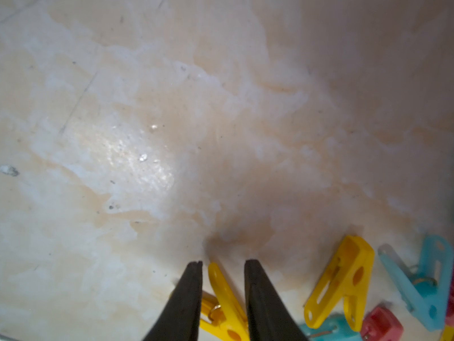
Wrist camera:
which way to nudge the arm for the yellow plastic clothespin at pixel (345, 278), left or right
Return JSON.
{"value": "right"}
